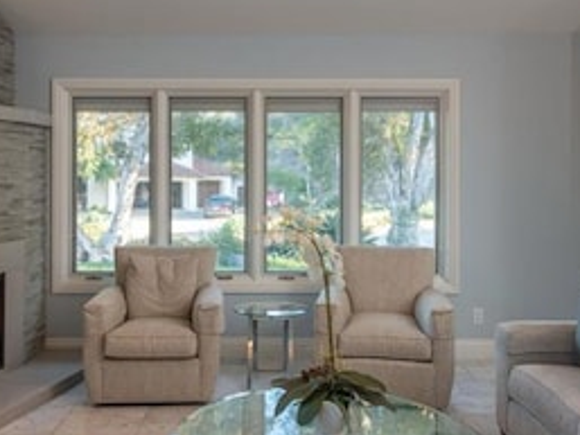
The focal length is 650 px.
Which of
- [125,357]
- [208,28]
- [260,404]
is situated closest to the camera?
[260,404]

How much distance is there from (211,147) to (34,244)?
1430 mm

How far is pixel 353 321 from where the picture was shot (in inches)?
158

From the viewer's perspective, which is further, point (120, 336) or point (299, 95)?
point (299, 95)

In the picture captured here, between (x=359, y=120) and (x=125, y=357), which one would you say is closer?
(x=125, y=357)

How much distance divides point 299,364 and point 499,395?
1547 millimetres

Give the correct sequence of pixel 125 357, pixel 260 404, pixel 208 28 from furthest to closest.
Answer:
pixel 208 28
pixel 125 357
pixel 260 404

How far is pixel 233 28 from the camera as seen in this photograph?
4.50 m

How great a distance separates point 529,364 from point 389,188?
1.97 metres

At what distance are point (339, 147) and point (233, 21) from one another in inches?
47.7

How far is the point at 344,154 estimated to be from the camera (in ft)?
15.7

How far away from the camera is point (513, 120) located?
4.75 meters

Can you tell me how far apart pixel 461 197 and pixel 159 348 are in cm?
241

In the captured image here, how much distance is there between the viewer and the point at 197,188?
483 cm

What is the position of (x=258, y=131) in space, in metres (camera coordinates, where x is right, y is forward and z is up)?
(-0.24, 4.71, 0.64)

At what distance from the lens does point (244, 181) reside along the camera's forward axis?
15.8 ft

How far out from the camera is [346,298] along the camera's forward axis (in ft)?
13.4

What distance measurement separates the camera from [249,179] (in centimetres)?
477

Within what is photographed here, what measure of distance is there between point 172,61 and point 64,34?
2.65ft

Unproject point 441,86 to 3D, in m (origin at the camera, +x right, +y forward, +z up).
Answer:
(1.08, 4.70, 0.96)

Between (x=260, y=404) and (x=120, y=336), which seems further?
(x=120, y=336)

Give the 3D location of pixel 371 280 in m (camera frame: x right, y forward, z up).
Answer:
(0.51, 4.27, -0.39)

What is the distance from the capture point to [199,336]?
3814mm
